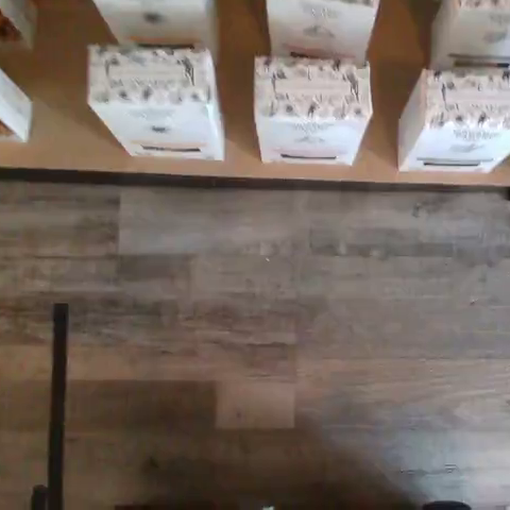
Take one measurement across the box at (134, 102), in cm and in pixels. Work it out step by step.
Physical size ≈ 13.2 cm
Edge pixels: (89, 101), (218, 104)
Size in the image = √((218 − 89)² + (104 − 101)²) = 129 px
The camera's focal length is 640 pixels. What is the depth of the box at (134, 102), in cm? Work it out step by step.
Depth = focal length × physical size ÷ size in the image = 640 × 13.2 ÷ 129 = 65.5 cm
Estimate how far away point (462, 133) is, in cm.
68.2
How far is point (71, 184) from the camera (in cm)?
88.7
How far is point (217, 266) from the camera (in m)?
0.886
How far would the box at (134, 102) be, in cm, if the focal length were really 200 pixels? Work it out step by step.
Depth = focal length × physical size ÷ size in the image = 200 × 13.2 ÷ 129 = 20.5 cm
